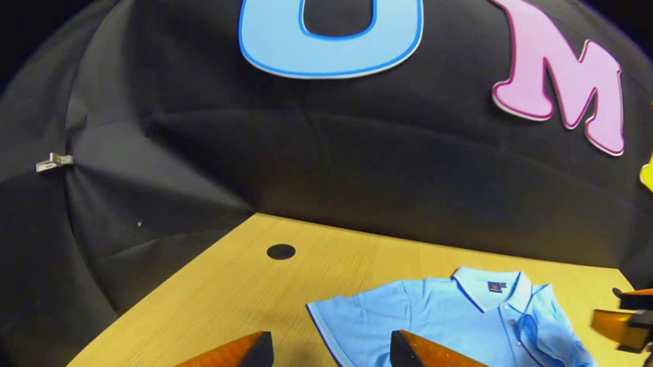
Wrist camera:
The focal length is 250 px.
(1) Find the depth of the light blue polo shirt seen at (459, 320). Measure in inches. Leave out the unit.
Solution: 10.4
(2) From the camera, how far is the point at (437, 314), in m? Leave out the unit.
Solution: 0.284
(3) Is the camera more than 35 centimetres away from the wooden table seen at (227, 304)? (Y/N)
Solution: N
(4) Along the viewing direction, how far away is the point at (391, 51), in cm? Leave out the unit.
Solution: 29.5
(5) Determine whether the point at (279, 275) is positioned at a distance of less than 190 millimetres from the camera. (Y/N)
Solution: N
